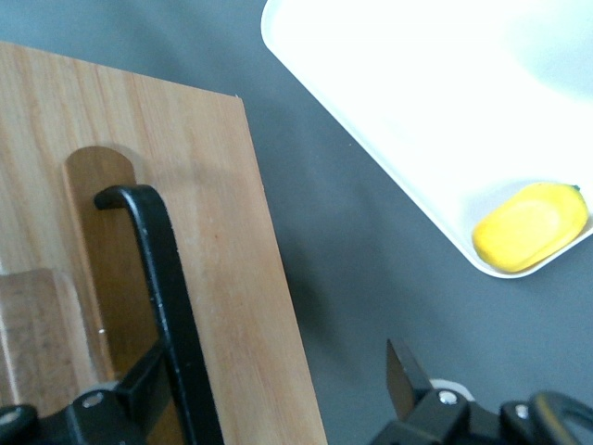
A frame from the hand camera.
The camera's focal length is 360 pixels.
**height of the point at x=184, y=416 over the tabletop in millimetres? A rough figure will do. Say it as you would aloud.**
two hundred eighty-one millimetres

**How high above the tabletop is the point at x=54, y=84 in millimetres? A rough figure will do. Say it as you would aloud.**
two hundred seventy-two millimetres

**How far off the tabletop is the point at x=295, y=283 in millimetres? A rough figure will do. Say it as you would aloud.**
zero millimetres

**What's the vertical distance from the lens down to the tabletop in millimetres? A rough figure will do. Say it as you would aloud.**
three hundred forty-five millimetres

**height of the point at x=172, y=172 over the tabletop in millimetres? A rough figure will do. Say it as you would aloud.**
two hundred twenty-nine millimetres

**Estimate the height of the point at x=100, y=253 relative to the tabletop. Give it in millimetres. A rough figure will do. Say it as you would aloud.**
two hundred seventy-five millimetres

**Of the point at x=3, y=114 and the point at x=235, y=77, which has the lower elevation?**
the point at x=235, y=77

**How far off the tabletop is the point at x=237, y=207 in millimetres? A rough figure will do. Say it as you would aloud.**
one hundred ninety-four millimetres

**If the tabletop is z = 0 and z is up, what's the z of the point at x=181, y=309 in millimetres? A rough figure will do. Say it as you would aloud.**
two hundred seventy-one millimetres

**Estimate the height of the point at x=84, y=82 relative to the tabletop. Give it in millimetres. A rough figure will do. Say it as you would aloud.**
two hundred fifty-nine millimetres

